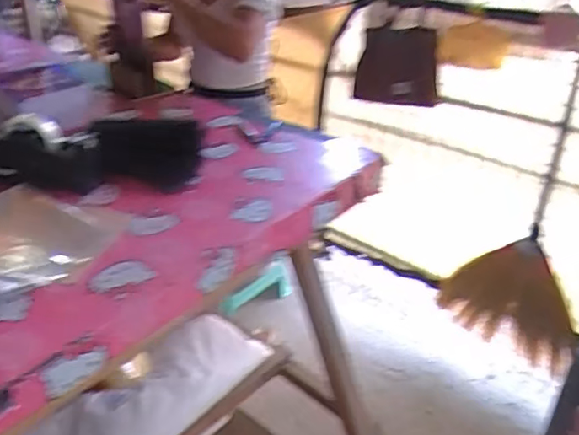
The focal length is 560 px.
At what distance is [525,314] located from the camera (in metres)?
1.739

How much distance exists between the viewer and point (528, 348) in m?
1.792

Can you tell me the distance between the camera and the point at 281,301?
2.109 m

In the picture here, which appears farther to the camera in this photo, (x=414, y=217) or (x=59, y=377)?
(x=414, y=217)

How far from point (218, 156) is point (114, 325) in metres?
0.514

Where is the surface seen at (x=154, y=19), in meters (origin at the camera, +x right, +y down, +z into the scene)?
(-0.548, -0.804, 2.222)

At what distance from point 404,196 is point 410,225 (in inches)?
4.17

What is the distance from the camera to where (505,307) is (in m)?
1.766

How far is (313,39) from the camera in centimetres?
194.5

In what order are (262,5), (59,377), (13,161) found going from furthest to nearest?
(262,5) → (13,161) → (59,377)

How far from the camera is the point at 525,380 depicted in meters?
1.837

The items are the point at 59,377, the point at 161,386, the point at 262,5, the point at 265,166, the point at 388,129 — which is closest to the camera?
the point at 59,377

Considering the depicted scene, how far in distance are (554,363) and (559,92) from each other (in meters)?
0.860

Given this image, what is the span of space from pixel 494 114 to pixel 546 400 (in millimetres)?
918

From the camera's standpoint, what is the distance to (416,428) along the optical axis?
5.410ft

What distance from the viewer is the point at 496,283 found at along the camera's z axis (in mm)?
1739

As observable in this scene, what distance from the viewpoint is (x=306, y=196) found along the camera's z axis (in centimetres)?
101.3

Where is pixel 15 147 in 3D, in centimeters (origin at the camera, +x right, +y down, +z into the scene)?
(-49.5, -12.7, 99.2)

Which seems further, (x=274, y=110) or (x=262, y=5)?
(x=274, y=110)

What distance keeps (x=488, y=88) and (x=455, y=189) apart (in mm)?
347

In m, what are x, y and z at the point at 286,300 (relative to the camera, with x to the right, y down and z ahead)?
(-0.010, 0.311, 2.110)

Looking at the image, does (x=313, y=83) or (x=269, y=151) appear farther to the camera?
(x=313, y=83)

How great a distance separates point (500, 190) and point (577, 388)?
1.836 feet
